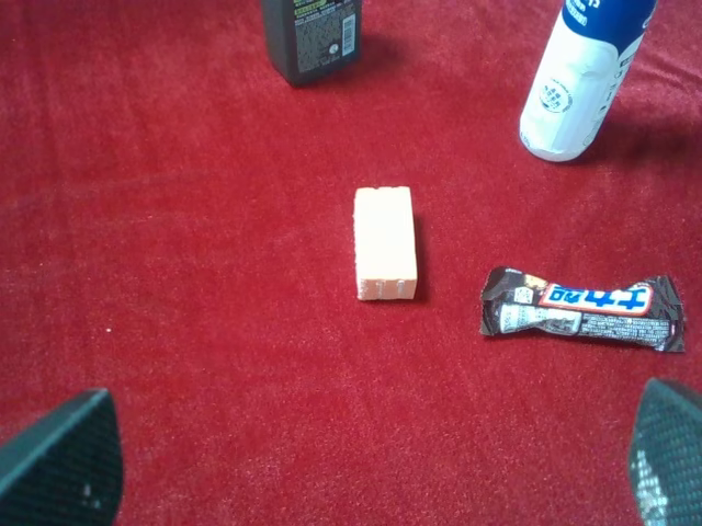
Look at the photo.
**Question:** farther from camera: the dark candy bar at (581, 312) or the surface at (613, 117)?
**Answer:** That would be the surface at (613, 117).

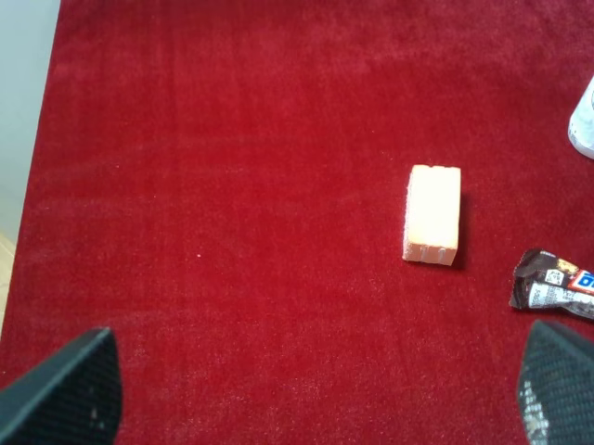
**Question:** farther from camera: the surface at (535, 81) or the wrapped chocolate bar at (557, 286)?
**Answer:** That would be the surface at (535, 81).

